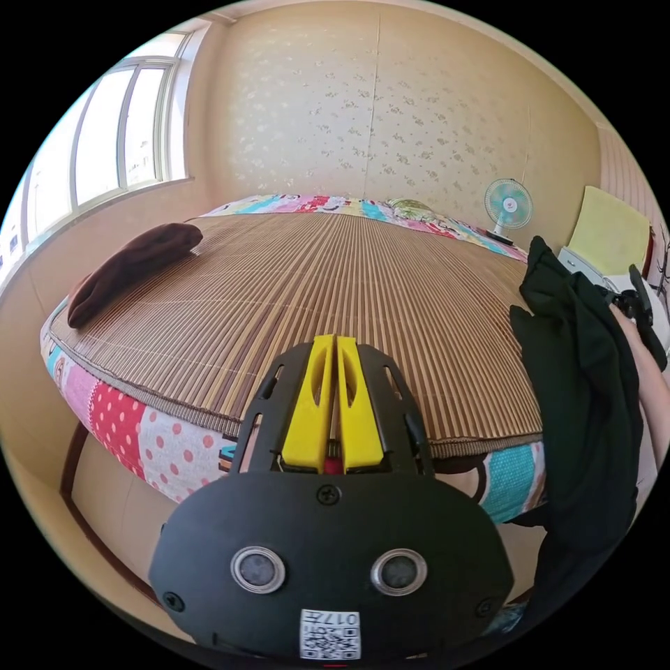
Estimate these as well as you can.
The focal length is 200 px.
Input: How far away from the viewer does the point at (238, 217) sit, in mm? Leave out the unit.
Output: 844
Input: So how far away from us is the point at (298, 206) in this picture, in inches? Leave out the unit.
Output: 42.4
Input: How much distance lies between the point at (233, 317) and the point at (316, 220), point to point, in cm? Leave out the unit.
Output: 70.9
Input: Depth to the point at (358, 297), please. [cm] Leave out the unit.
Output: 34.2
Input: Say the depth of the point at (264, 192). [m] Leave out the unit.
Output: 1.532
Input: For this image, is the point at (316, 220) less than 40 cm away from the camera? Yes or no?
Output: no
